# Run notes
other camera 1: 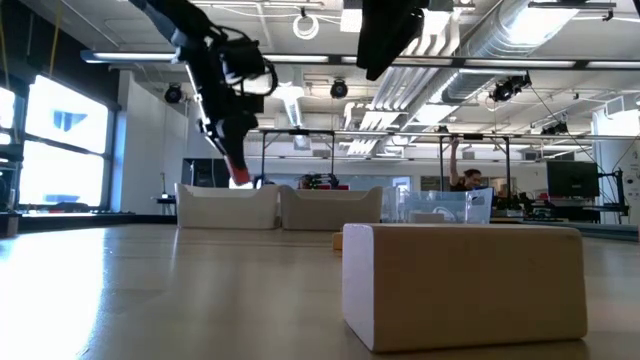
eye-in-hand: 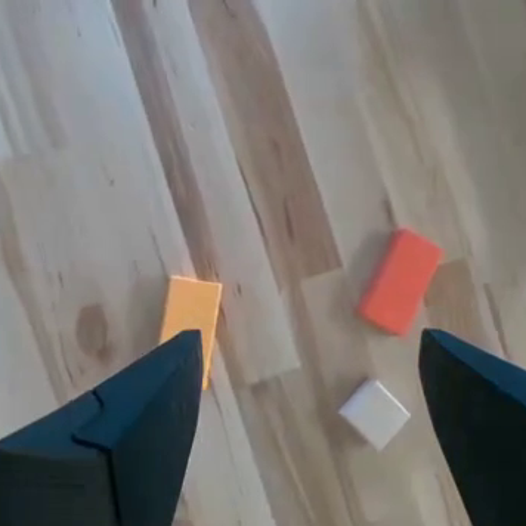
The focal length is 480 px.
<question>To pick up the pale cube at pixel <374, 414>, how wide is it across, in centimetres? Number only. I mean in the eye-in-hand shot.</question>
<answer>3.4</answer>
